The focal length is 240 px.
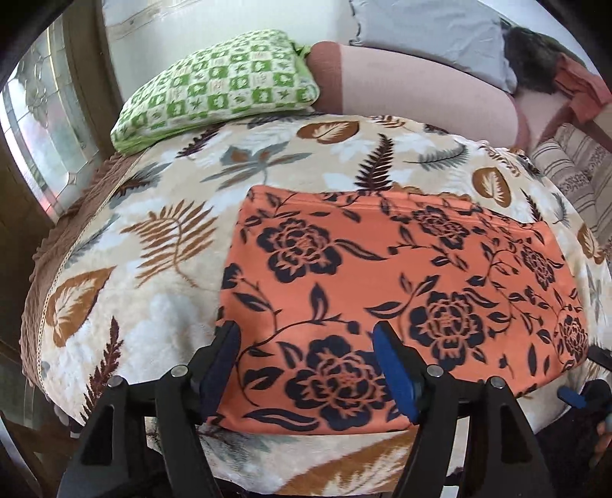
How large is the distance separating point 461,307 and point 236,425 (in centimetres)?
21.9

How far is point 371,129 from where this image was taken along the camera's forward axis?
464 millimetres

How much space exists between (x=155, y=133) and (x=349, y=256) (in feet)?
1.74

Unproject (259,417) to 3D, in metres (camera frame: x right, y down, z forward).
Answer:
(-0.034, 0.112, 0.142)

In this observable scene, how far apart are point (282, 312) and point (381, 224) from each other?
0.15m

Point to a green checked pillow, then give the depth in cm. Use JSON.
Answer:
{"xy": [217, 88], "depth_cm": 38.4}

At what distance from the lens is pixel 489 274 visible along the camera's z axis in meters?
0.21

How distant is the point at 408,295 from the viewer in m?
0.20

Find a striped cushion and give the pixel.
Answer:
[574,172]

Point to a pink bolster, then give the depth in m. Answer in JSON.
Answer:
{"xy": [413, 91], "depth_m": 0.478}

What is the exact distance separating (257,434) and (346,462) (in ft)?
0.26

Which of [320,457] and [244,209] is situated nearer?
[320,457]

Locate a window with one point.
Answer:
(41, 126)

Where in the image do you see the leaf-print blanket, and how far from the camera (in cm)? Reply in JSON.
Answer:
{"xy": [160, 245], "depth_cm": 25.9}

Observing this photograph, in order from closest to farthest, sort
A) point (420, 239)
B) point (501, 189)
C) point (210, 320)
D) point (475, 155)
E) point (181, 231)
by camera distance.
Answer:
point (210, 320) < point (420, 239) < point (181, 231) < point (501, 189) < point (475, 155)

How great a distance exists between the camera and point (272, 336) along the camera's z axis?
17.7 centimetres

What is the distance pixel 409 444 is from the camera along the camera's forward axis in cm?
14.4

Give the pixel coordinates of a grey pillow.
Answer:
(428, 31)

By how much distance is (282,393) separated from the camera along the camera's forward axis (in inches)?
6.03

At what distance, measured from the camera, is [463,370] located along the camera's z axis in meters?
0.15

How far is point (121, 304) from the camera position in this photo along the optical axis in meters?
0.21

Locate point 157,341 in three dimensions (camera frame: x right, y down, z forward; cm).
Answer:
(-13.9, 7.4, 18.0)

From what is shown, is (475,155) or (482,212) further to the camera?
(475,155)
